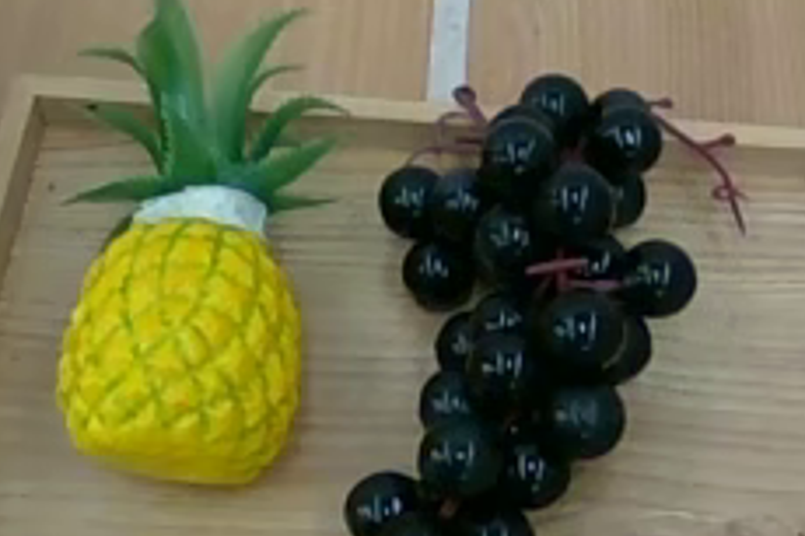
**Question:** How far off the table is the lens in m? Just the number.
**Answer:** 0.349

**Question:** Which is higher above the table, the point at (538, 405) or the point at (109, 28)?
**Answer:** point at (538, 405)

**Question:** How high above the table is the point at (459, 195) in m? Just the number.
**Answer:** 0.049

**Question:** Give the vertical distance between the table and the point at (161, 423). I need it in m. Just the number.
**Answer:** 0.056

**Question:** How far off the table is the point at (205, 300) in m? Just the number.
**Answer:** 0.064

